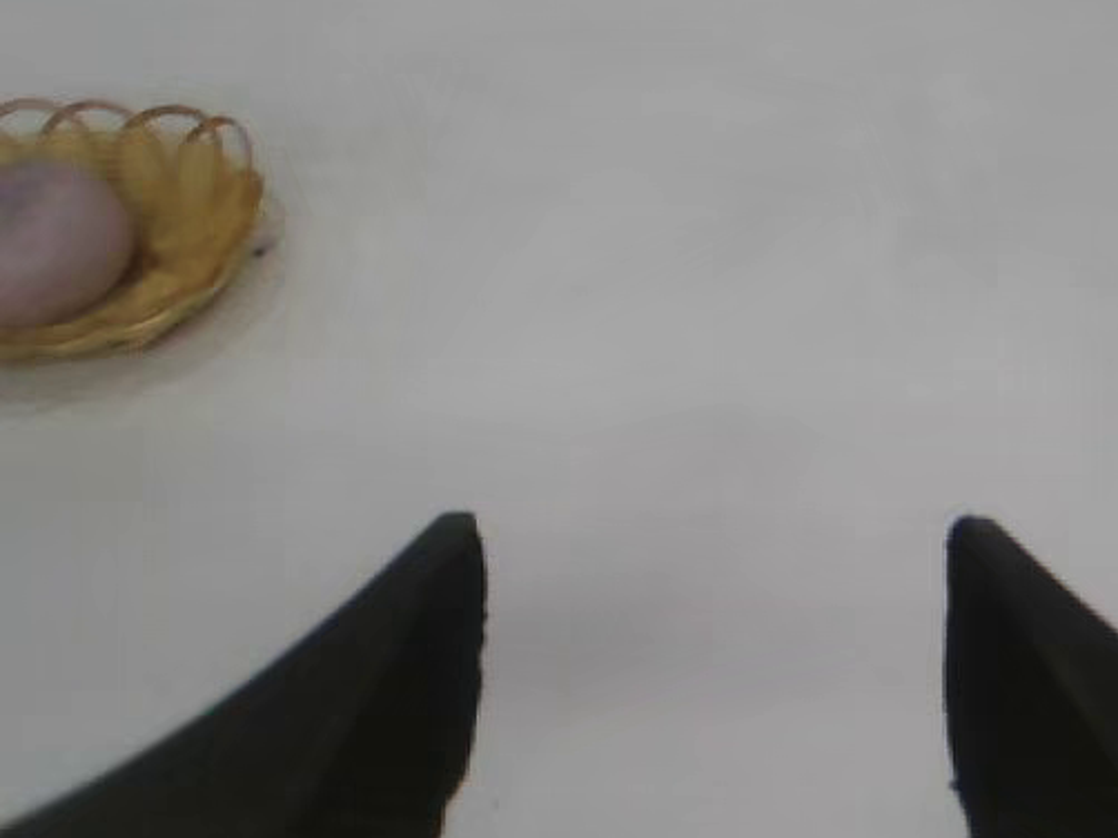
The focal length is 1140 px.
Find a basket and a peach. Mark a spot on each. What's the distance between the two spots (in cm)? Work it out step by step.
Basket: pixel (190, 223), depth ≈ 43.3 cm
Peach: pixel (50, 241), depth ≈ 38.9 cm
Difference in the image plane ≈ 2.8 cm
Depth difference = 43.3 - 38.9 = 4.4 cm
Straight-line distance = sqrt(difference in the image plane^2 + depth difference^2) = sqrt(2.8^2 + 4.4^2) = 5.2 cm
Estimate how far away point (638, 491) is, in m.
0.371
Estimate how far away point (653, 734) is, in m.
0.321
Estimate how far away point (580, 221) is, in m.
0.449
